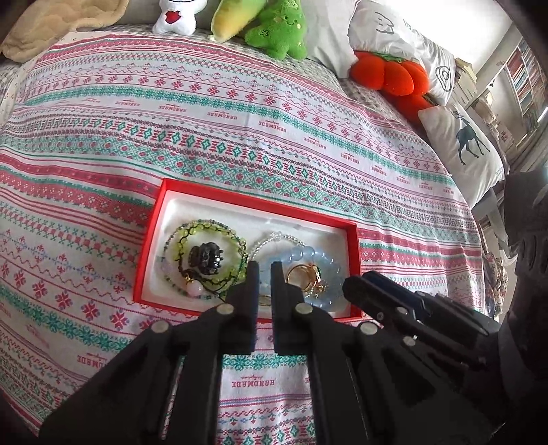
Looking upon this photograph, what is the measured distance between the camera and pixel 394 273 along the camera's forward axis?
24.8 centimetres

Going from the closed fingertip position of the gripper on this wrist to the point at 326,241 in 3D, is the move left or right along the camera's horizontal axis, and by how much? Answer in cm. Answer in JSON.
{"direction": "right", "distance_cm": 5.8}

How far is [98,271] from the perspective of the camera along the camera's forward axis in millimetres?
130

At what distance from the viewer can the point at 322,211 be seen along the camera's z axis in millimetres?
241

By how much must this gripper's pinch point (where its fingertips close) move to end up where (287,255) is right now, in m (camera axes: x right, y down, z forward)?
(0.019, -0.002, 0.039)

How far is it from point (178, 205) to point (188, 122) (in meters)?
0.127

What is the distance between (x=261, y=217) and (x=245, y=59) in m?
0.298

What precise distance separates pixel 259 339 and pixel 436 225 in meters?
0.427

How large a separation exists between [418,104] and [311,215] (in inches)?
28.85

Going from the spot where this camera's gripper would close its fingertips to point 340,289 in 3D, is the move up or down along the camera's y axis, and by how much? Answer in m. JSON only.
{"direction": "down", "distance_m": 0.032}

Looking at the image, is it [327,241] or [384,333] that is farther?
[327,241]

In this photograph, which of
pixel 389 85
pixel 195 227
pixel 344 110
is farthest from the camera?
pixel 389 85

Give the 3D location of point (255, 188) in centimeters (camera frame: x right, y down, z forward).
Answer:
(-1.0, -2.8, 22.1)

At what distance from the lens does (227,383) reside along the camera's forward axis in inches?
5.36

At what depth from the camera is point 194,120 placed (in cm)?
23.5

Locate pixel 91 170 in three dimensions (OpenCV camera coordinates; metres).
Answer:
(-0.180, -0.046, 0.161)

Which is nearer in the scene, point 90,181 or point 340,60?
point 90,181

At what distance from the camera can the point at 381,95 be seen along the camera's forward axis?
0.591 meters

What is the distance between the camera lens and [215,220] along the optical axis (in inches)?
6.33

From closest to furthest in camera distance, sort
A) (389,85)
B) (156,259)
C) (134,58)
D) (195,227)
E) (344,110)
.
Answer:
(156,259)
(195,227)
(134,58)
(344,110)
(389,85)

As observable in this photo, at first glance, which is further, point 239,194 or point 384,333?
point 239,194

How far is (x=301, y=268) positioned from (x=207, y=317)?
0.109m

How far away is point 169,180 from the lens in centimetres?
14.5

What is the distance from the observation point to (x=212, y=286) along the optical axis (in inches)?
5.56

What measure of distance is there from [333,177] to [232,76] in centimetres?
22.0

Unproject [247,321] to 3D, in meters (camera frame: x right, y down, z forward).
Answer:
(-0.007, 0.041, 0.074)

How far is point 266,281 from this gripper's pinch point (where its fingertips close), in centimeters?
3.2
